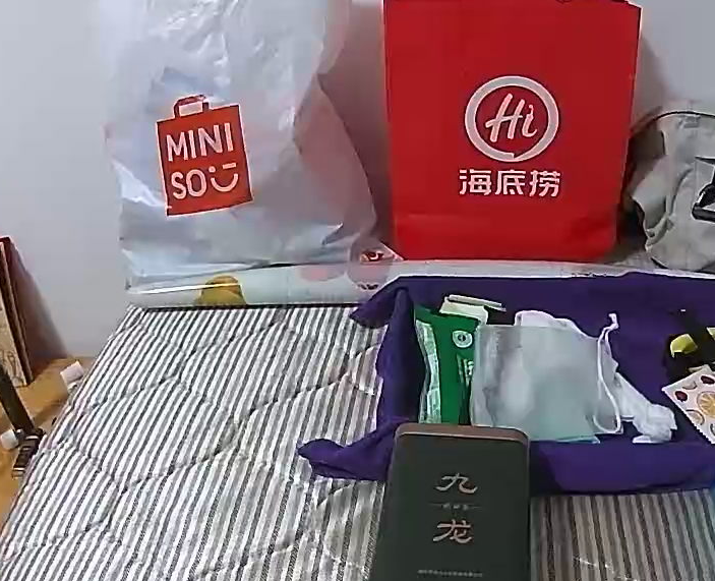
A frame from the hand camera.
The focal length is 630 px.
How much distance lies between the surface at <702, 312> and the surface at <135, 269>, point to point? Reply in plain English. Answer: Taking depth into account, the surface at <702, 312> and the surface at <135, 269> are 54.8 cm apart.
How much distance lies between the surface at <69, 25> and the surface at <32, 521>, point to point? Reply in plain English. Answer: Taking depth into account, the surface at <69, 25> and the surface at <32, 521> are 55.1 cm apart.
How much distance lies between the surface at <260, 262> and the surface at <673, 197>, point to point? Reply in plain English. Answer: Taking depth into account, the surface at <260, 262> and the surface at <673, 197> are 40.9 cm apart.
